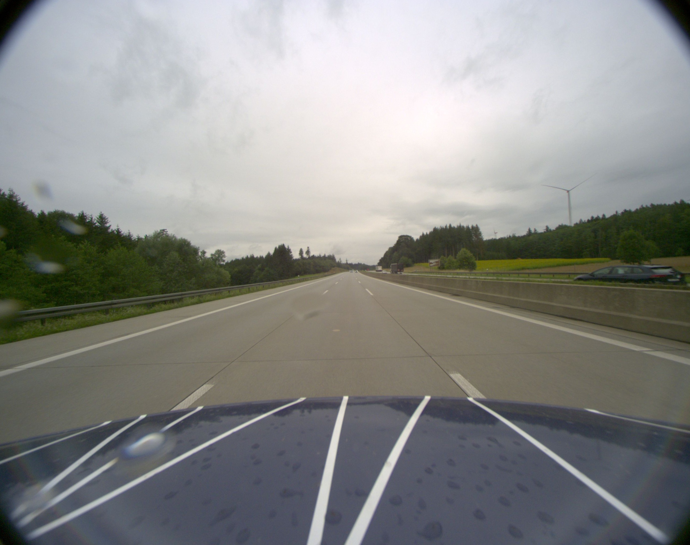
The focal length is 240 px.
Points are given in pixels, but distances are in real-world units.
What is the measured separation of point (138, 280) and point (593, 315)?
42.2 m

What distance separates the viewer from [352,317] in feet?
29.1

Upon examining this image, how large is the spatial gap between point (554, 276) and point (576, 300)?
28.7 metres

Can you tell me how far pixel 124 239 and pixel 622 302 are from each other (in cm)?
8915

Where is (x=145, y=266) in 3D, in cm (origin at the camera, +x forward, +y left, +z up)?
(3003, 2492, 112)

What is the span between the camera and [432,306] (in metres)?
11.0

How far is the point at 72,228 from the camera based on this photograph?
50.7m

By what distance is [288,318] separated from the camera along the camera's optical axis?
923 centimetres

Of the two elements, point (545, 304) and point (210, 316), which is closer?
point (545, 304)

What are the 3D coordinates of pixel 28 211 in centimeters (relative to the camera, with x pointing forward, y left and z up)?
(4538, 5954, 1194)

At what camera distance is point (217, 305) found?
13.9 meters

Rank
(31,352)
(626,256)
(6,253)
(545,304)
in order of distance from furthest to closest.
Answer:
1. (626,256)
2. (6,253)
3. (545,304)
4. (31,352)

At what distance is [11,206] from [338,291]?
210 ft

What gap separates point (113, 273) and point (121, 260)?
1.66 metres

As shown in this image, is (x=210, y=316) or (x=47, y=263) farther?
(x=47, y=263)

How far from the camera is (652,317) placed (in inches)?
202

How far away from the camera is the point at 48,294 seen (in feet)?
64.5

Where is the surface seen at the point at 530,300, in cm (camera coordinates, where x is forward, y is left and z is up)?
(869, -661, -90)

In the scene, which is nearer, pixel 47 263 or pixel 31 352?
pixel 31 352

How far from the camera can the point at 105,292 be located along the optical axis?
1066 inches

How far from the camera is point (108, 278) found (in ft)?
96.7

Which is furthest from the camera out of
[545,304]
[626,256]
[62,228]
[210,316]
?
[62,228]

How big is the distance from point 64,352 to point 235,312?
18.3 feet
